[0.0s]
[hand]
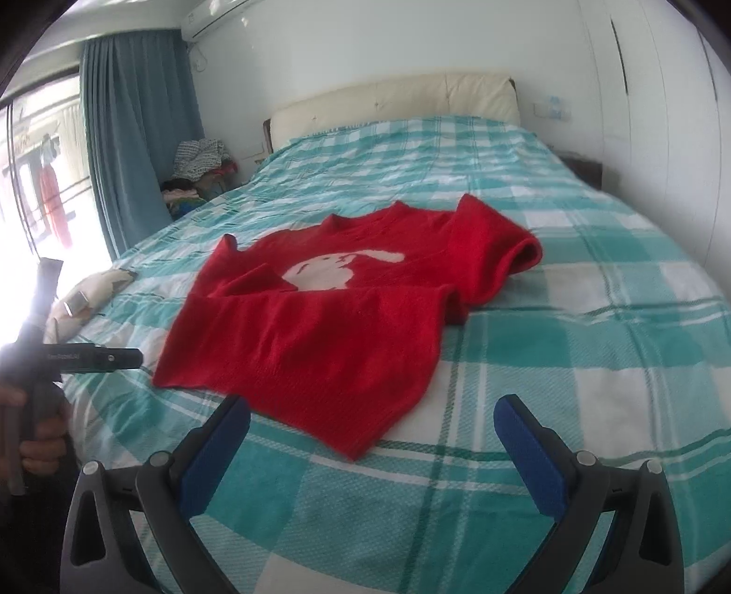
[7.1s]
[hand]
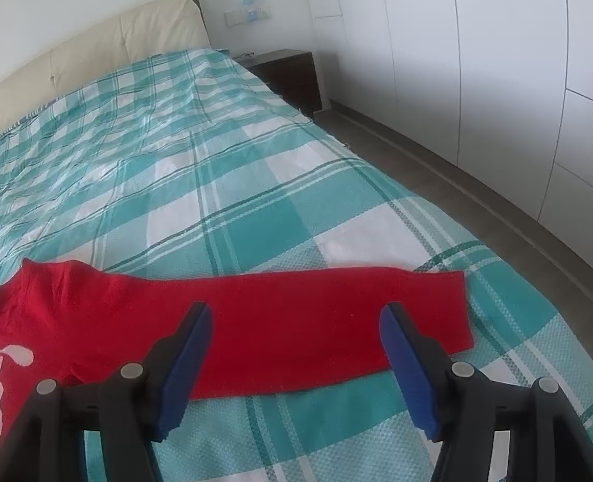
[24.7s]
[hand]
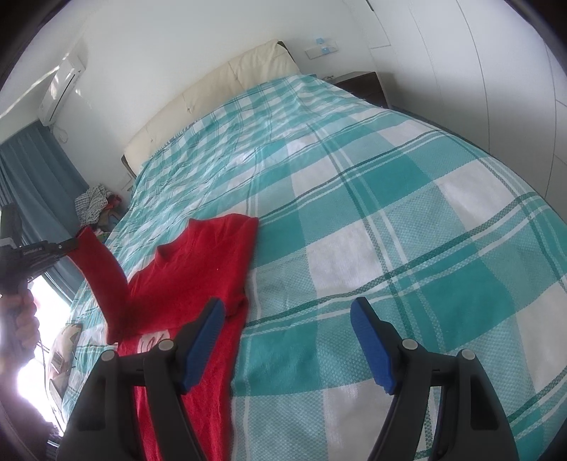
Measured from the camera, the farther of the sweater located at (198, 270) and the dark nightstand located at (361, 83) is the dark nightstand.
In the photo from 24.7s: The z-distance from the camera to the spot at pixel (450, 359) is 6.1 centimeters.
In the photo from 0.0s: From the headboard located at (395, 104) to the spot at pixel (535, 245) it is 161.7 centimeters.
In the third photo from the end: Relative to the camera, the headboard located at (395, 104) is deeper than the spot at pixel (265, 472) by 127.1 centimeters.
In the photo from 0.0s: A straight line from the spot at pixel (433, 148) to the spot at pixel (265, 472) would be 140.4 centimeters long.
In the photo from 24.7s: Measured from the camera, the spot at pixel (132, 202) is 150.0 centimeters away.
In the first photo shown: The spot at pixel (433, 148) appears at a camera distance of 121.9 centimeters.
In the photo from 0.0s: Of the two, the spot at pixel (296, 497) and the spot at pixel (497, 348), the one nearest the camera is the spot at pixel (296, 497).
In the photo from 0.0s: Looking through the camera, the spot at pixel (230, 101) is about 186.9 centimeters away.
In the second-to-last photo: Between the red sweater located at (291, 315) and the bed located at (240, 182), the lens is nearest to the red sweater.
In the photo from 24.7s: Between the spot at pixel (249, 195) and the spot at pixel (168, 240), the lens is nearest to the spot at pixel (249, 195).
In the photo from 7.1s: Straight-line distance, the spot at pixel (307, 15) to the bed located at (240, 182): 177.3 centimeters.
